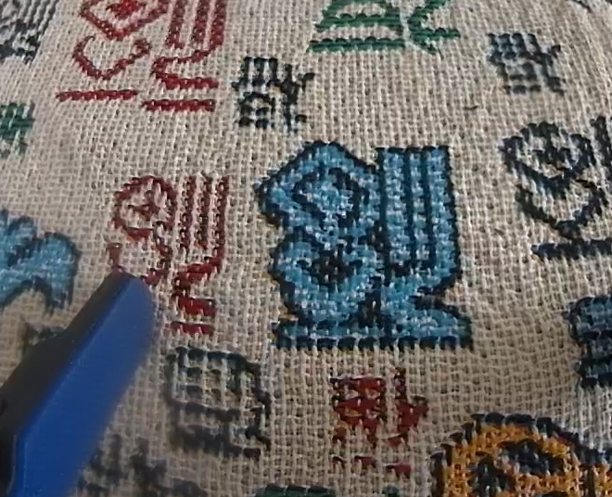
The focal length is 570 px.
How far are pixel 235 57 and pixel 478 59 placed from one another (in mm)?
67

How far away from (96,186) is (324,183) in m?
0.06

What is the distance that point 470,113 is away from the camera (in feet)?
0.44

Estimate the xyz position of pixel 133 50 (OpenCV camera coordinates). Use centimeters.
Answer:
(-5.2, -5.5, 15.5)

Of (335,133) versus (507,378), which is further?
(335,133)

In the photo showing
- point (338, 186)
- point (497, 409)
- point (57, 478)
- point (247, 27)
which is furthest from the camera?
point (247, 27)

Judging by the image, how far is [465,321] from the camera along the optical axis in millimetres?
114

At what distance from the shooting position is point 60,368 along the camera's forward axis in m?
0.09

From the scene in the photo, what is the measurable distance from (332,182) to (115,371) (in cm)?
6.4

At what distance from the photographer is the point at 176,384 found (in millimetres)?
115

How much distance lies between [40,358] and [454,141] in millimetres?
102

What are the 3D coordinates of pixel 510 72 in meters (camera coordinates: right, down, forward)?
(0.054, -0.045, 0.139)

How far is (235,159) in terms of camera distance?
13.6 cm

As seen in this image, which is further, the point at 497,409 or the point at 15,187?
the point at 15,187

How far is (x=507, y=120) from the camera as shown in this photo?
13.3 cm

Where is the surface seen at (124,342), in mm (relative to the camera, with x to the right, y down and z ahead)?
(-35, 19, 105)

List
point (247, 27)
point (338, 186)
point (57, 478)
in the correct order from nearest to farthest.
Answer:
1. point (57, 478)
2. point (338, 186)
3. point (247, 27)

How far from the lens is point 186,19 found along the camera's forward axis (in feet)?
0.52

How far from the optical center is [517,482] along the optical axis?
9.9 centimetres

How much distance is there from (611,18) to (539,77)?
0.04 meters

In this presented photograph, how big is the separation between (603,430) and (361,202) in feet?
0.24

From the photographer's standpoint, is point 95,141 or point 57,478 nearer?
point 57,478

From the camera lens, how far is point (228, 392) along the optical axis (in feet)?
0.37
